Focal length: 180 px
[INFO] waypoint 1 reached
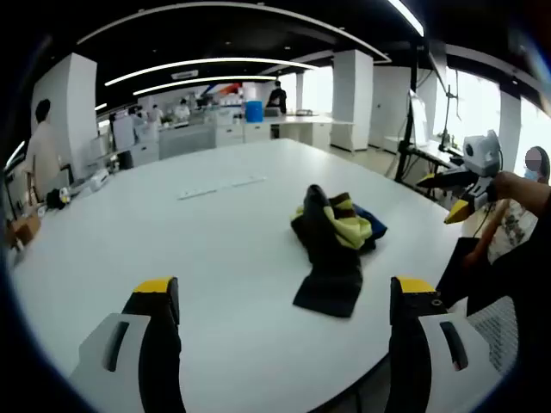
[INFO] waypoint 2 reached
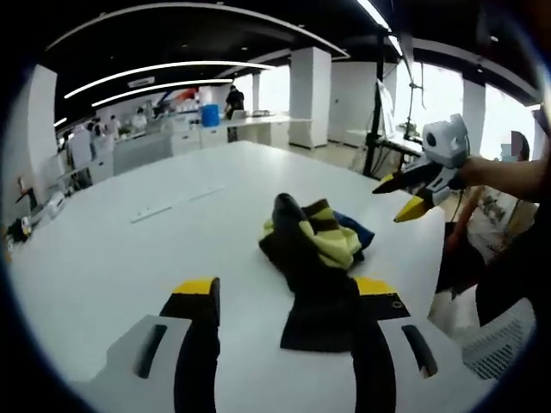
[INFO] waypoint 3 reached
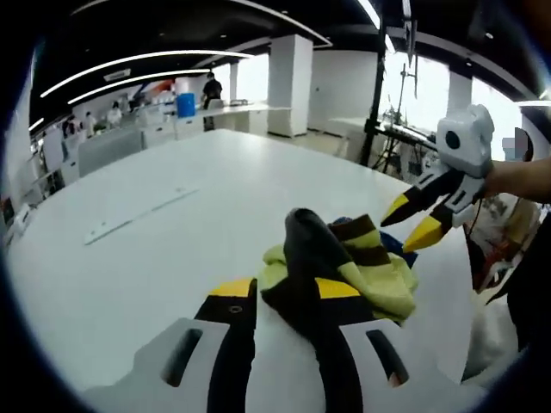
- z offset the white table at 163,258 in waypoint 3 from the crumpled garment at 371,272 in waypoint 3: 0.07 m
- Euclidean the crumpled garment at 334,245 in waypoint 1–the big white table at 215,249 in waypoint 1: 0.22 m
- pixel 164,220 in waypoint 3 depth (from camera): 0.28 m
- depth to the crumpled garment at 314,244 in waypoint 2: 0.23 m
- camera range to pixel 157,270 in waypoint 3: 0.19 m
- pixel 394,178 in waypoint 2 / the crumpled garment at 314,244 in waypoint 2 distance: 0.15 m
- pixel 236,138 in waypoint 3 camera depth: 0.78 m
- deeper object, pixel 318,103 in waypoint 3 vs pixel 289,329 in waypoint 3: pixel 318,103 in waypoint 3
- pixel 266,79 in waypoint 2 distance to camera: 5.02 m
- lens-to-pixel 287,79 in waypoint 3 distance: 3.44 m
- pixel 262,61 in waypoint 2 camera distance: 4.42 m
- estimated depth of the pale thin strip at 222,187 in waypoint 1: 0.57 m
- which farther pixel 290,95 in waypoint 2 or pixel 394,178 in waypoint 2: pixel 290,95 in waypoint 2
